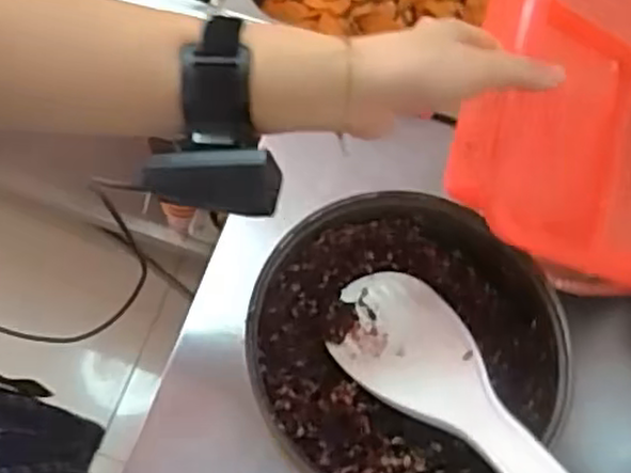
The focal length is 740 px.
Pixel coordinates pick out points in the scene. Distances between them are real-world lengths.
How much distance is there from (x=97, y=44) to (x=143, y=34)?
24mm

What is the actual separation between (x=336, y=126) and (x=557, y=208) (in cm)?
20.1

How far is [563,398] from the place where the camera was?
476 mm

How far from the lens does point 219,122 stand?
1.223 feet

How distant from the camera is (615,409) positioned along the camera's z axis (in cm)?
61.5

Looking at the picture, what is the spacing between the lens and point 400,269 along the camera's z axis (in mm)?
566

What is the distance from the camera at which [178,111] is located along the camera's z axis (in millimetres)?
374

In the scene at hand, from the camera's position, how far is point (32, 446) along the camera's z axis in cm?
58.9

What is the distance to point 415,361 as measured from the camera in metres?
0.511

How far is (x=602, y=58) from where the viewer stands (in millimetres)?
573

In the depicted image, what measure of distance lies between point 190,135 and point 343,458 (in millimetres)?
234

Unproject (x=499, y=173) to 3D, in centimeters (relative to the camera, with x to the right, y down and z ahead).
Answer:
(11.7, -4.2, 47.8)

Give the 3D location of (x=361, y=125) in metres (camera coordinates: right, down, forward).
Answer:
(0.024, -0.059, 0.387)

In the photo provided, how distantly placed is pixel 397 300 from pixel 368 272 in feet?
0.099

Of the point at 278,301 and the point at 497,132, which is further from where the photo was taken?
the point at 278,301

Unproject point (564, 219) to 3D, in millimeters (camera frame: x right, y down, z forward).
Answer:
(170, -13, 517)

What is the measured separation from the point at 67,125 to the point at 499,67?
0.229 m

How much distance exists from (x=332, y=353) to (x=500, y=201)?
157 mm

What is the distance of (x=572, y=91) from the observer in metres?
0.563
